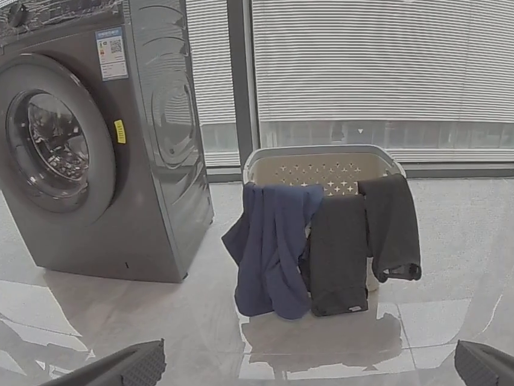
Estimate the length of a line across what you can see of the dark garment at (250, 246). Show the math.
True span ≈ 17.7 cm
Edges: (223, 243), (301, 252)
Apparent span = √((301 − 223)² + (252 − 243)²) = 79 px
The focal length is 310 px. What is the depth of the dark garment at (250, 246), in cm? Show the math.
Distance = focal length × true span / apparent span = 310 × 17.7 / 79 = 69.5 cm
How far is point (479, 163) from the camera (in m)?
1.534
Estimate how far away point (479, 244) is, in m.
1.004
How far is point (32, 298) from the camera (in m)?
0.781
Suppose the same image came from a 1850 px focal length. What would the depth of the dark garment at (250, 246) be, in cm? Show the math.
Distance = focal length × true span / apparent span = 1850 × 17.7 / 79 = 414.5 cm
